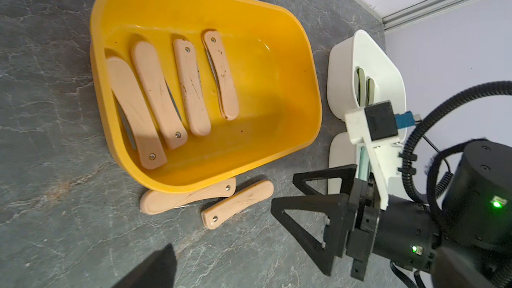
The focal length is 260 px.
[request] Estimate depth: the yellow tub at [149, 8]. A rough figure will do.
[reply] Maybe 24 cm.
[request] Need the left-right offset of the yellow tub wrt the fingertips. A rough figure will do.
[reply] From here, 13 cm left.
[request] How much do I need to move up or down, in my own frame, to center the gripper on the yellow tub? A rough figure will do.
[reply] Target offset 6 cm up.
